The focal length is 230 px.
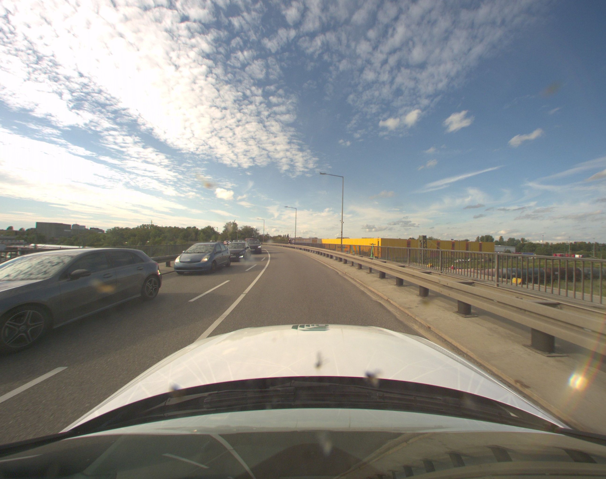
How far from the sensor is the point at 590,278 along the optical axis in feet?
14.7

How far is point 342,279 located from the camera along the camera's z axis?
858 centimetres

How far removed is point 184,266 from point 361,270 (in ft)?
26.2

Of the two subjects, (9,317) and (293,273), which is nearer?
(9,317)

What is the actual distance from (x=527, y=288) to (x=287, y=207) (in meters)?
45.3

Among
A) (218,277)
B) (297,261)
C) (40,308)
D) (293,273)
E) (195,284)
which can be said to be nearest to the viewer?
(40,308)

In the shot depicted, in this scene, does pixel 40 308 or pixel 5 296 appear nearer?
pixel 5 296

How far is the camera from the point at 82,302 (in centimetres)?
418

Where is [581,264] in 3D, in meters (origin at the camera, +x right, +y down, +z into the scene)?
(5.60, 0.54, 4.63)

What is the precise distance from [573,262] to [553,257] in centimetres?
34

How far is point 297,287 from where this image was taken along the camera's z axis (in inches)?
285

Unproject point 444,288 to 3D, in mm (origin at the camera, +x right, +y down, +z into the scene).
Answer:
(2558, 924, 4229)

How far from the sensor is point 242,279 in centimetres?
891

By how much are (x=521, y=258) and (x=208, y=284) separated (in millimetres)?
9266

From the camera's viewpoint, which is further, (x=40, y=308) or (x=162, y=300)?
(x=162, y=300)

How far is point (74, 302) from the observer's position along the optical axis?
13.3ft

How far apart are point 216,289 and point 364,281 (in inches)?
191

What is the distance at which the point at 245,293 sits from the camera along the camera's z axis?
21.1 ft

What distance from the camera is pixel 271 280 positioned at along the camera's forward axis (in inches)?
335

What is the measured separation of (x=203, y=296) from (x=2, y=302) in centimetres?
347

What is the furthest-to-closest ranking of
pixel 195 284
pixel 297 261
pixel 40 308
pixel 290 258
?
pixel 290 258, pixel 297 261, pixel 195 284, pixel 40 308

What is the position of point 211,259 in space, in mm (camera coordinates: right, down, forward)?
(-4550, 990, 10802)

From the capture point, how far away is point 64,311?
151 inches
